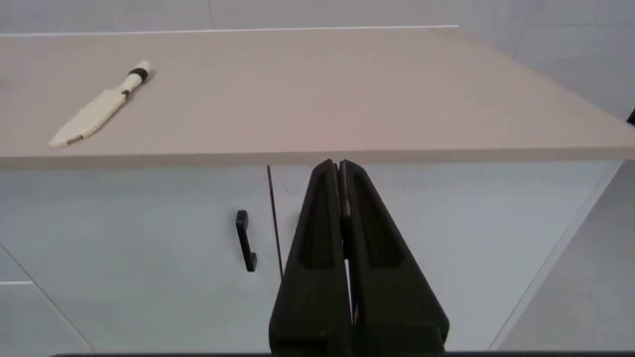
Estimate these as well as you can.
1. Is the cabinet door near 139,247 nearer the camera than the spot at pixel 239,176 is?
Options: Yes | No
No
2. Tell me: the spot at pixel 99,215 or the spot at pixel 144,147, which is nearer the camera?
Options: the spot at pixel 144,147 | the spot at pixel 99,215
the spot at pixel 144,147
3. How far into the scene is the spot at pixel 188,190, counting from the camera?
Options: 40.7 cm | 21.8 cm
40.7 cm
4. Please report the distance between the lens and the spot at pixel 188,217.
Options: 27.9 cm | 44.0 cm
44.0 cm
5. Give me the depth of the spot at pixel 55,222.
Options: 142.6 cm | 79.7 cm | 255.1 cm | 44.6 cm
44.6 cm
